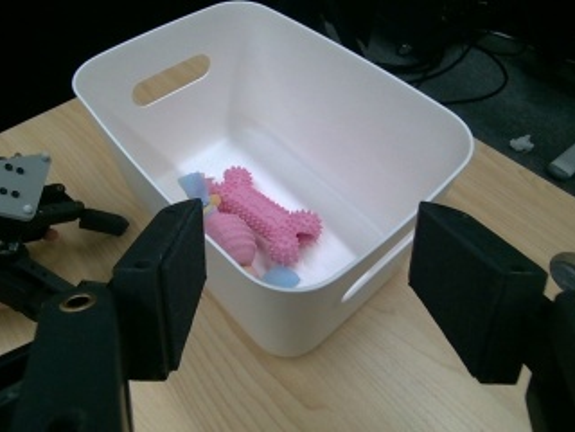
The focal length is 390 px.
Is the spot at pixel (446, 384) out past 200 millimeters from the camera? (Y/N) -> Y
Is the spot at pixel (304, 265) out past 300 millimeters from the camera? (Y/N) -> Y
Is the spot at pixel (286, 366) out past 770 millimeters from the camera? (Y/N) -> N
Is the spot at pixel (477, 141) out past 220 millimeters from the camera? (Y/N) -> Y
